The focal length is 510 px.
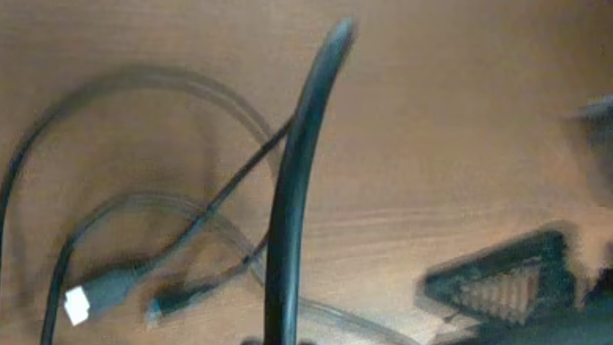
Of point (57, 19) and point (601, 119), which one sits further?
point (57, 19)

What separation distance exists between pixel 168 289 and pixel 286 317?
25.0 centimetres

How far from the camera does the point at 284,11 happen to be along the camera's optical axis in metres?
0.44

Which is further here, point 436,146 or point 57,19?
point 436,146

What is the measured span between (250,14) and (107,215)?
0.676 feet

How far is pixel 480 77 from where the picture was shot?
0.57m

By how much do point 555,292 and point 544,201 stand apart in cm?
34.5

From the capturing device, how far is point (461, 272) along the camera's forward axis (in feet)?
0.87

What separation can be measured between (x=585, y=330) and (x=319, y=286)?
0.24m

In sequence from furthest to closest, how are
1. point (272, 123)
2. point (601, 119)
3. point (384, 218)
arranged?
1. point (384, 218)
2. point (272, 123)
3. point (601, 119)

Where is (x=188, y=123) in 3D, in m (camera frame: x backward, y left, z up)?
(-0.364, 0.085, 0.035)

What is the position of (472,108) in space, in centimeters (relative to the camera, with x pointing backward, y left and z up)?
(-54.6, -17.5, 6.7)

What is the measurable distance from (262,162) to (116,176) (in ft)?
0.36

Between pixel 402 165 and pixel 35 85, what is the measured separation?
0.30m

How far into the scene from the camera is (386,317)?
40.5 cm

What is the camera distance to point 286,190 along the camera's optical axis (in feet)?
0.33

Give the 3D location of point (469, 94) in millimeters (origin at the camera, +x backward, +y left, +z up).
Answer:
(-550, -172, 82)

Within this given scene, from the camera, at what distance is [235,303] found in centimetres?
34.1

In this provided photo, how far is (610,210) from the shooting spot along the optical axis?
2.076ft

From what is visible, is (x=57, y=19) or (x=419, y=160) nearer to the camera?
(x=57, y=19)

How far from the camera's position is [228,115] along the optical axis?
383 mm

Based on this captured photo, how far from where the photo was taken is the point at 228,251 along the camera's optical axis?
0.35 meters

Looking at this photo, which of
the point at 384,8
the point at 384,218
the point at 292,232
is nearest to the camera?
the point at 292,232
